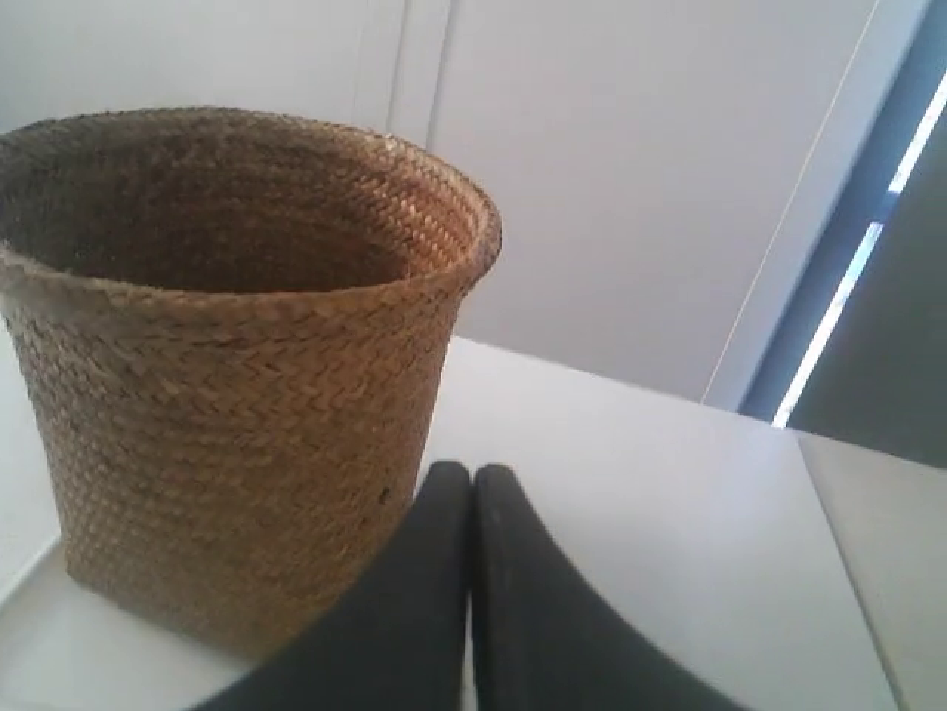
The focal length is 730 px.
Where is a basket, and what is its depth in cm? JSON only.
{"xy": [238, 371], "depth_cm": 28.8}
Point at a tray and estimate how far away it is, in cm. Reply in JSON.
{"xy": [30, 630], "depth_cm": 39.4}
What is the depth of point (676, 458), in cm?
64.9
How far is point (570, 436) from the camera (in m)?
0.646
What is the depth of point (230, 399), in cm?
29.7
